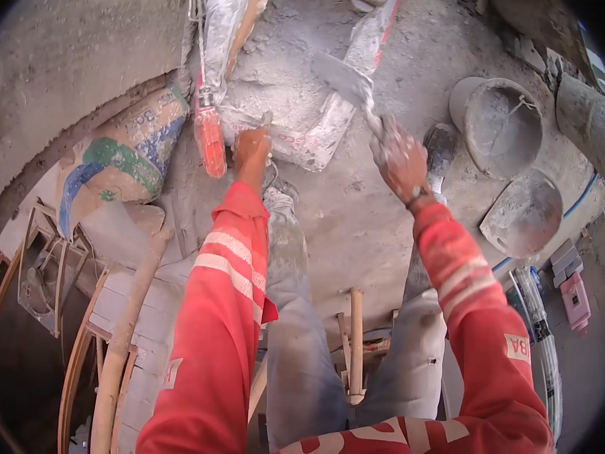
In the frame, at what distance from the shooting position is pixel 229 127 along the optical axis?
19.15 inches

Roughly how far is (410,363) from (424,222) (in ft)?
0.989

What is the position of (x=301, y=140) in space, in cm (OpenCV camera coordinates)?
(-0.1, -19.4, 49.8)

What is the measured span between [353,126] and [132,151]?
1.868 ft

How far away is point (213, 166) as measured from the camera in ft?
1.558

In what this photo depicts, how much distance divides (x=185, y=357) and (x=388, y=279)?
3.788 ft

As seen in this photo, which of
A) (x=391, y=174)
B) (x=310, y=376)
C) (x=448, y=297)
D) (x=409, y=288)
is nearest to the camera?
(x=448, y=297)

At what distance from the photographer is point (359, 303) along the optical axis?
3.724 feet

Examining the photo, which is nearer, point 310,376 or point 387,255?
point 310,376

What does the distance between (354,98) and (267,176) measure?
0.354 metres

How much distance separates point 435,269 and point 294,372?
13.35 inches

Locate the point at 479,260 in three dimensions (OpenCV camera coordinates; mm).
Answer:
(259, 47, 264)

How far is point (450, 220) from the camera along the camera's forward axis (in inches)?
11.95

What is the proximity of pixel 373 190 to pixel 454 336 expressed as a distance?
0.571 meters

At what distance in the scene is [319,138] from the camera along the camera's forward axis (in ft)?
1.672

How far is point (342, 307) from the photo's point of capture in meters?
1.443

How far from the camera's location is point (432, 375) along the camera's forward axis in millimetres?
354

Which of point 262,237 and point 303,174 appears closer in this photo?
point 262,237

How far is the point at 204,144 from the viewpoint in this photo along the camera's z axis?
1.463 ft

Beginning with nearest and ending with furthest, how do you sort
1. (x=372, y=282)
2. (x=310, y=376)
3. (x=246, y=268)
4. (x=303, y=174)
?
(x=246, y=268)
(x=310, y=376)
(x=303, y=174)
(x=372, y=282)

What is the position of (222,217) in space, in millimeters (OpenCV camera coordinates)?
(-106, -12, 298)

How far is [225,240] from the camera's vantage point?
0.270 metres
